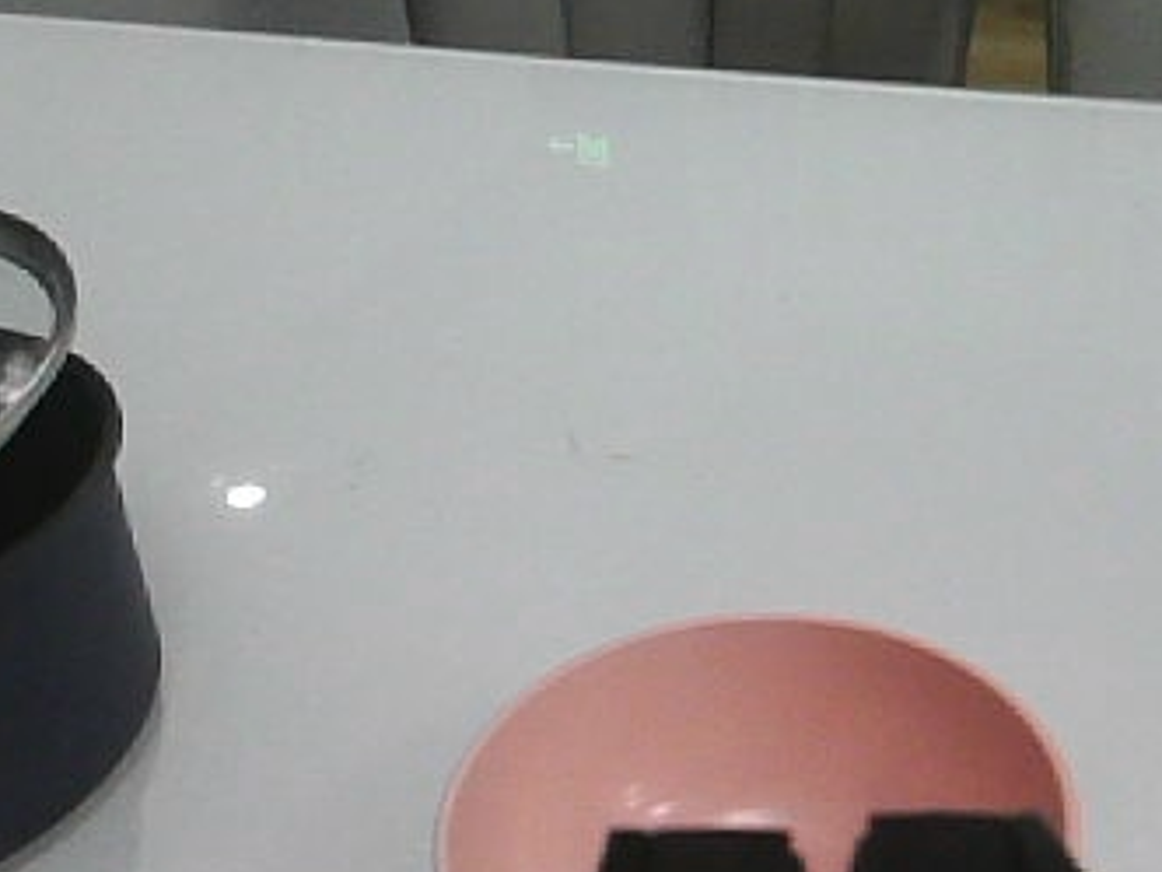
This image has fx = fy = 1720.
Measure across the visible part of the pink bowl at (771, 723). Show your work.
Real span ≈ 13.2 cm
Opposite edges: (440, 854), (1026, 716)
Span in the image = √((1026 − 440)² + (854 − 716)²) = 602 px
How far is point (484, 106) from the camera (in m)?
0.901
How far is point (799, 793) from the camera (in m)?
0.420
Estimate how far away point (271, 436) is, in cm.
61.7
